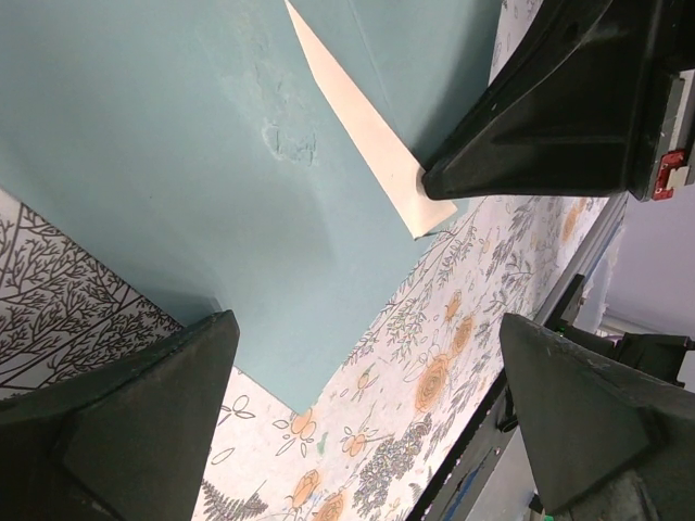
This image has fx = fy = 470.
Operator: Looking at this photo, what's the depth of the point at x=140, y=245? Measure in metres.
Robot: Around 0.13 m.
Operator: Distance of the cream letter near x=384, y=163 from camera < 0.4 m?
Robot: Yes.
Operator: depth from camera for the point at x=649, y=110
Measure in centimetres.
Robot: Around 16 cm.
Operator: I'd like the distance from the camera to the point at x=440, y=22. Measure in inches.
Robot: Around 8 in.
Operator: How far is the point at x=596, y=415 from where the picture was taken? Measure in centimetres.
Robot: Around 8 cm.
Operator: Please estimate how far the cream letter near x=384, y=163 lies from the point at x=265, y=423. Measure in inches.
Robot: Around 5 in.
